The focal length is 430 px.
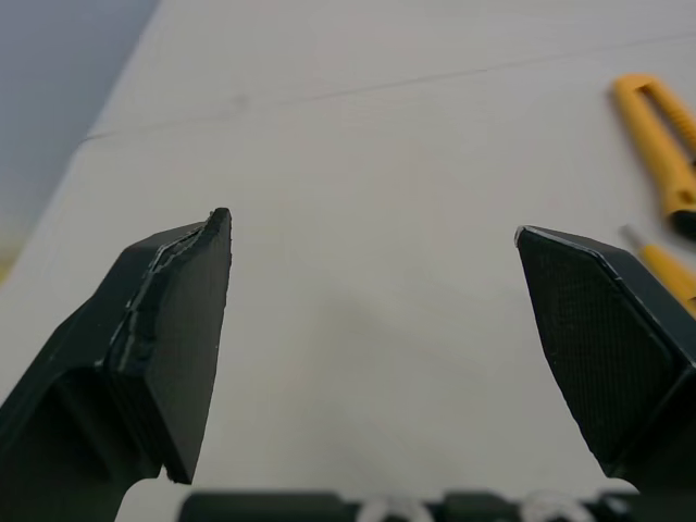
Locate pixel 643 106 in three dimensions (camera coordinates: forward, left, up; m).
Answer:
(0.261, -0.184, 0.095)

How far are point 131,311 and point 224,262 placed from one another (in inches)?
1.28

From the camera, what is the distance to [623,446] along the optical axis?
6.4cm

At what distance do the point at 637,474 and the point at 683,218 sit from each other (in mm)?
178

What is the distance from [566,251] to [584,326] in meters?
0.014

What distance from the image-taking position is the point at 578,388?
0.244 ft

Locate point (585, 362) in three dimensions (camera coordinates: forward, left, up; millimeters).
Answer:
(72, -41, -18)

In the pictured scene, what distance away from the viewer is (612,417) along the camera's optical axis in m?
0.066

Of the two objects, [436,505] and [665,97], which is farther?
[665,97]

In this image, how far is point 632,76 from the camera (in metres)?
0.284

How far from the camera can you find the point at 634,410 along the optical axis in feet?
0.201

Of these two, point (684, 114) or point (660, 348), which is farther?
point (684, 114)

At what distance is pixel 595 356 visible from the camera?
0.227ft

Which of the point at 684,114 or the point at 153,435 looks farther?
the point at 684,114

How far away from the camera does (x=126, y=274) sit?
0.064 metres

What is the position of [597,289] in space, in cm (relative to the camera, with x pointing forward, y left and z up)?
(6.8, -4.0, -0.5)

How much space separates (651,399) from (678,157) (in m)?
0.221

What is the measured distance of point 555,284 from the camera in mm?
82

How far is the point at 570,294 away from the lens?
76 millimetres

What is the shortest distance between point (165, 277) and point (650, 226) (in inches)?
8.69

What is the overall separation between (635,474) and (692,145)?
0.798ft
